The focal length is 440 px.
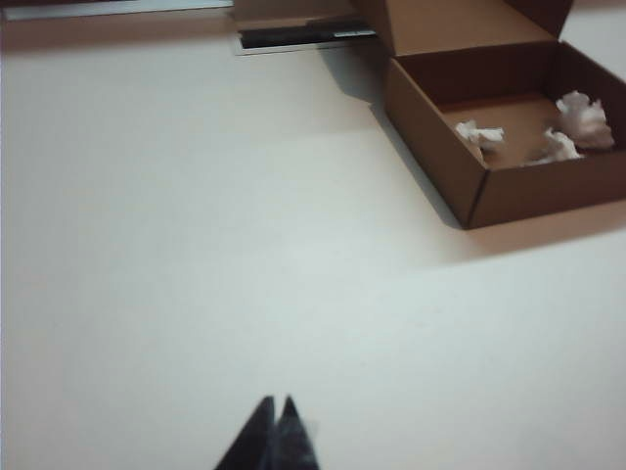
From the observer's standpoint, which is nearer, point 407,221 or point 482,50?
point 407,221

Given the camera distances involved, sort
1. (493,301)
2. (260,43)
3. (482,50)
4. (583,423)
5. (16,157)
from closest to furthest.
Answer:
(583,423) → (493,301) → (16,157) → (482,50) → (260,43)

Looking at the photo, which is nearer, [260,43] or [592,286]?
[592,286]

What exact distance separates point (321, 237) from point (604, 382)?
8.54 inches

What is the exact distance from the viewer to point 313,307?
31.4 cm

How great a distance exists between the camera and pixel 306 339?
0.297m

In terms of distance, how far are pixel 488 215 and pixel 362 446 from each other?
209 millimetres

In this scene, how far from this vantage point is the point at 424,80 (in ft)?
1.553

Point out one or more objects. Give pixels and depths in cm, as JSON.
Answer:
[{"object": "paper balls", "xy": [586, 119], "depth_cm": 43.3}]

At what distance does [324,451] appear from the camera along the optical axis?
25.0 centimetres

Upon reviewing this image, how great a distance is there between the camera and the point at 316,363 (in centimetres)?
28.6

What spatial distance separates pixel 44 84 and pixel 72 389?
0.386 meters

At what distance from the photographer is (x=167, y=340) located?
0.963 feet

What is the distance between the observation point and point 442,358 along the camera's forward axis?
291 mm

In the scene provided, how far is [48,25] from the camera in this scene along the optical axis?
1.972ft

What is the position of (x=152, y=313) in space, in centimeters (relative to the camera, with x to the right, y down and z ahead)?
(-11.6, 5.3, 30.7)

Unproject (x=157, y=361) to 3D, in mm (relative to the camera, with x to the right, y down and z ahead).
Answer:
(-104, 80, 283)

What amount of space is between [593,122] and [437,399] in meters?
0.326
